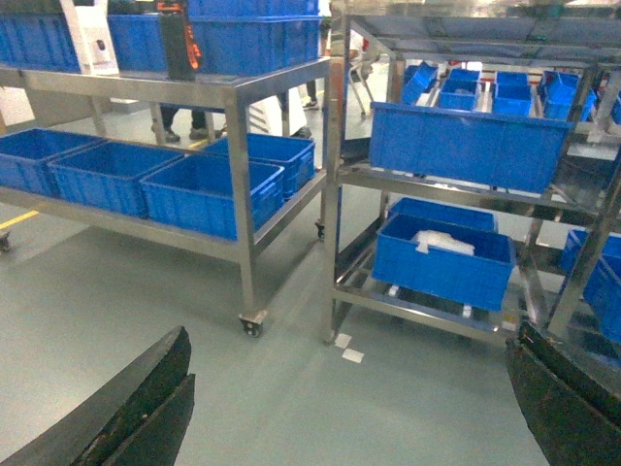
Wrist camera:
Question: Which side of centre, right or left, is the only one the blue box at (188,193) is present in?
Answer: left

Question: Say the dark blue crate at (506,150) is blown leftward. Does it drift toward the edge or the middle of the image?
Answer: the middle

